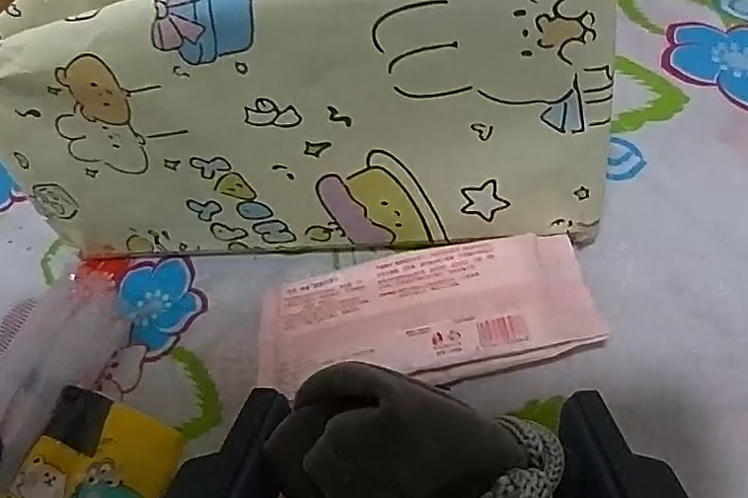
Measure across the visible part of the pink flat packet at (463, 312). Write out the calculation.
Physical size ≈ 9.4 cm
Endpoints: (259, 344), (590, 293)
Size in the image = √((590 - 259)² + (344 - 293)²) = 335 px
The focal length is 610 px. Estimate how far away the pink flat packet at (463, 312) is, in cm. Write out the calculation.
Depth = focal length × physical size / size in the image = 610 × 9.4 / 335 = 17.1 cm
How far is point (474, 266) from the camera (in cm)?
16.8
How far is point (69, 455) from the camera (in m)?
0.133
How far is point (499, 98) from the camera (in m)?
0.147
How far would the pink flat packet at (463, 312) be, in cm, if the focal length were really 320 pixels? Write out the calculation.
Depth = focal length × physical size / size in the image = 320 × 9.4 / 335 = 9.0 cm
